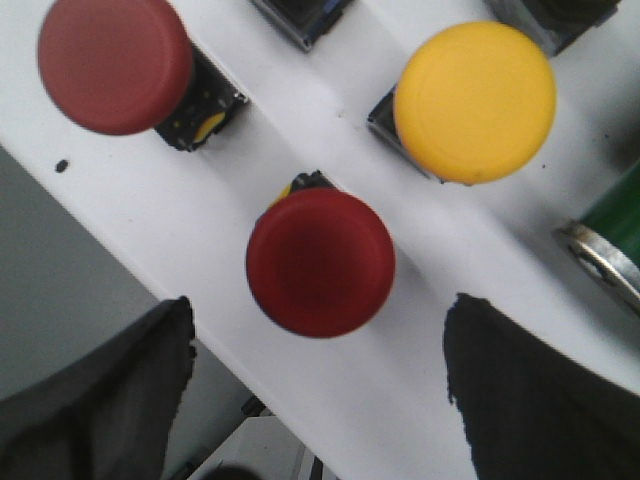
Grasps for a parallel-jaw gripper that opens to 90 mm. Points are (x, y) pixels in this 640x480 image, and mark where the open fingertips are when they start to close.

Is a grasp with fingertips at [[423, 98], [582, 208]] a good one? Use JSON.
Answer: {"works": false, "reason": "finger_hits_object"}

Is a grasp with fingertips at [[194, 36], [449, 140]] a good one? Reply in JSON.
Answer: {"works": false, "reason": "finger_hits_object"}

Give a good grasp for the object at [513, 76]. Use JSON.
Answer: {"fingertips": [[402, 22], [492, 209]]}

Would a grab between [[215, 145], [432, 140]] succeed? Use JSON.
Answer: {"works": false, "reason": "slips"}

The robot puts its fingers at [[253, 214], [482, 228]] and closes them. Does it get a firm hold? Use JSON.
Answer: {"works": false, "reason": "blocked"}

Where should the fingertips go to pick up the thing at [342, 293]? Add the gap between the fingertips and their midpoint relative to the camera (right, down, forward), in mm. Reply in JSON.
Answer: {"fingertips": [[228, 223], [420, 272]], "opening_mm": 62, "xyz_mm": [1, 9, 152]}

